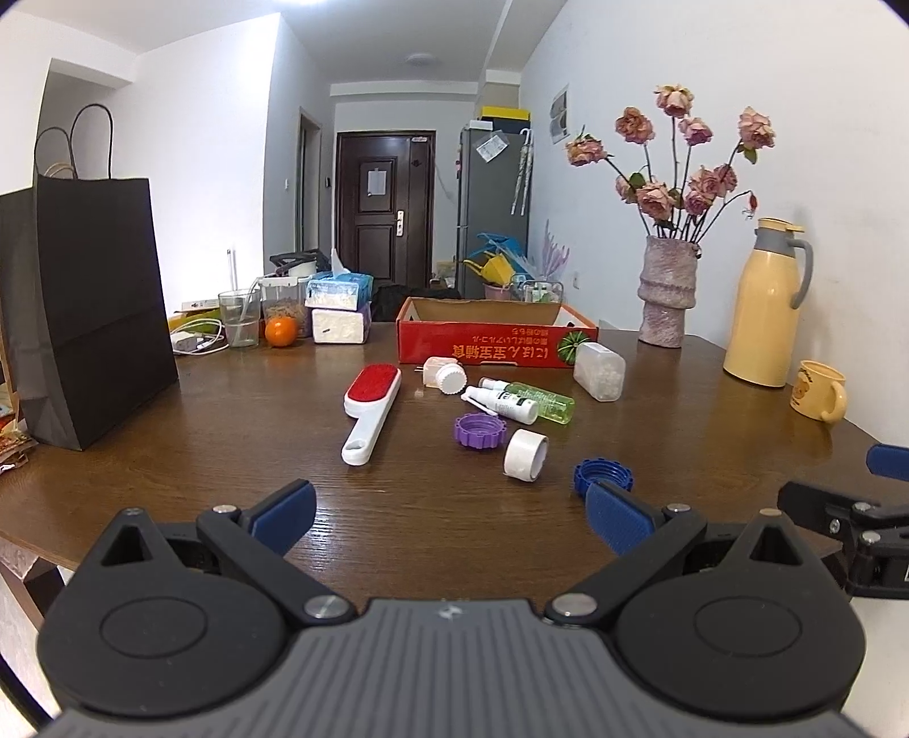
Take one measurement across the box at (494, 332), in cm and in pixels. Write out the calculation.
Actual size ≈ 32.6 cm
Opposite edges: (397, 330), (597, 335)
Apparent size = √((597 − 397)² + (335 − 330)²) = 200 px
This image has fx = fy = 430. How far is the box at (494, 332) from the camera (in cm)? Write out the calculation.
Distance = focal length × actual size / apparent size = 430 × 32.6 / 200 = 70.1 cm
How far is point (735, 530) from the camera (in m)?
0.080
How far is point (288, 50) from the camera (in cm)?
246.9
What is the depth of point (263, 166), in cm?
251.8
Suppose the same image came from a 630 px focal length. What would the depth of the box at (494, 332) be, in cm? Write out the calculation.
Distance = focal length × actual size / apparent size = 630 × 32.6 / 200 = 102.7 cm
